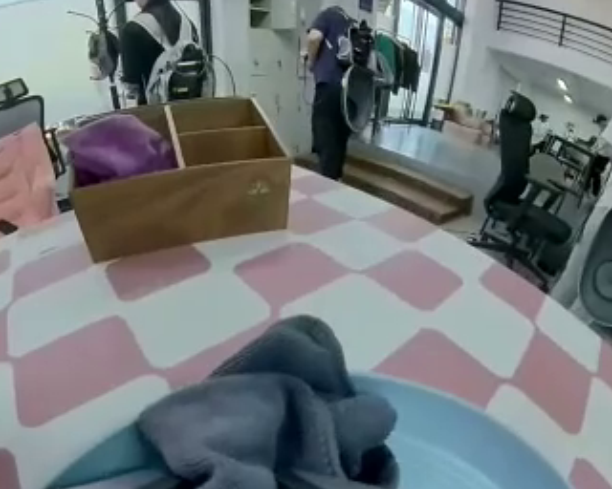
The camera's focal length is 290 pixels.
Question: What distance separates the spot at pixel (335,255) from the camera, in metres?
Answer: Looks like 0.267 metres.

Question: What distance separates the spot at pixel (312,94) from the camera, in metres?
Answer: Looks like 3.267 metres.

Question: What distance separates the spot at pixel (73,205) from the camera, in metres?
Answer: Looks like 0.191 metres.

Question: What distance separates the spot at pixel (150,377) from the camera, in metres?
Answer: Looks like 0.132 metres.

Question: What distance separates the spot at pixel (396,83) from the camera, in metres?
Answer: Looks like 4.374 metres.

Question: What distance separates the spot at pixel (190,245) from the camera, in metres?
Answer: Looks like 0.257 metres.

